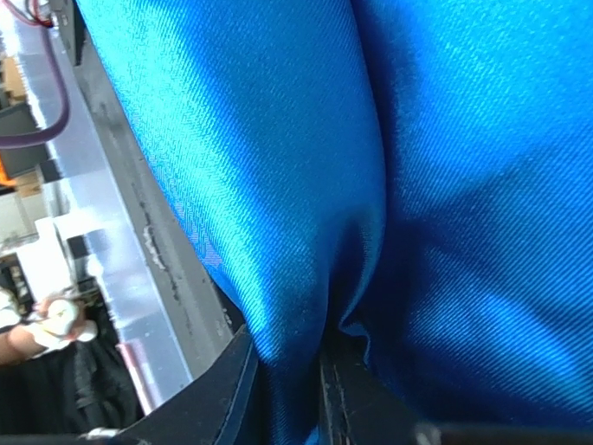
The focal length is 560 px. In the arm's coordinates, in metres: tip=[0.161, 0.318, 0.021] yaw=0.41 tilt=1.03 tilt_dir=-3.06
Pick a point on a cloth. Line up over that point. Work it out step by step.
Cloth: at (500, 158)
Going straight down, the gripper lands at: (329, 318)
Offset right in the picture ≈ 0.047 m
Offset up in the picture ≈ 0.065 m
Picture right, in the arm's axes = (cos(yaw), sin(yaw)) = (cos(0.41), sin(0.41)) = (0.917, 0.399)
Picture up, in the arm's axes = (-sin(yaw), cos(yaw)) = (-0.399, 0.917)
Move = offset right × picture right + offset up × picture up = 0.047 × (0.917, 0.399) + 0.065 × (-0.399, 0.917) = (0.017, 0.078) m
Goal = tip + move = (0.161, 0.318) + (0.017, 0.078) = (0.178, 0.396) m
Length of the move = √(0.017² + 0.078²) = 0.080 m
Lined up already (within 0.02 m)? 0.080 ≥ 0.02, so no
